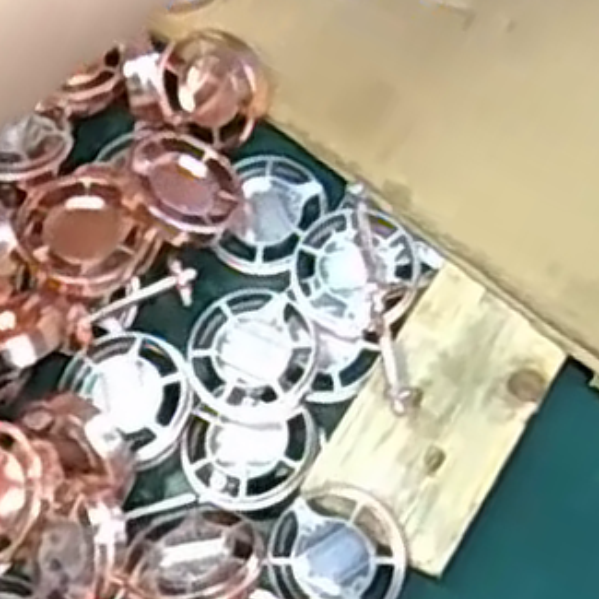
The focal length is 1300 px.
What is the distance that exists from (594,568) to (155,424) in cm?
13.3

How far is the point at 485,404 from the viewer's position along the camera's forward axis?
14.98 inches

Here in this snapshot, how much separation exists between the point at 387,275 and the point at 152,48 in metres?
0.109

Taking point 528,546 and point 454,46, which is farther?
point 454,46

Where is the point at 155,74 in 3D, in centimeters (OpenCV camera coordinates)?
(-4.6, -7.2, 41.9)

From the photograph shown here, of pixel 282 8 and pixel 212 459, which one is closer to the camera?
pixel 212 459

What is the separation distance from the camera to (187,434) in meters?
0.392

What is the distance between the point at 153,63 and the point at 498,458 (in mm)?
166

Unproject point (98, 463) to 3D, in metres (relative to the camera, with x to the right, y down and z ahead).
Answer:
(-0.056, 0.046, 0.373)

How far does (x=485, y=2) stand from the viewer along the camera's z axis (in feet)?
1.374

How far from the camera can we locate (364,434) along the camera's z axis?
382 millimetres

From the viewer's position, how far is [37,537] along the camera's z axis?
37.5cm

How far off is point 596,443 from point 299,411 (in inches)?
3.47

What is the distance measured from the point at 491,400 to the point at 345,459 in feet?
0.151

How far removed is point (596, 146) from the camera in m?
0.395

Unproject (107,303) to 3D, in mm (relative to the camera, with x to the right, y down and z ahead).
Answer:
(-57, 1, 398)

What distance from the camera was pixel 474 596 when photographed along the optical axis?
37.5cm

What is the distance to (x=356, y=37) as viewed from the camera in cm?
42.1

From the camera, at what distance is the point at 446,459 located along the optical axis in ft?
1.232

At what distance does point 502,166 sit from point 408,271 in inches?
1.73

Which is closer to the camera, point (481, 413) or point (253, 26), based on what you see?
point (481, 413)
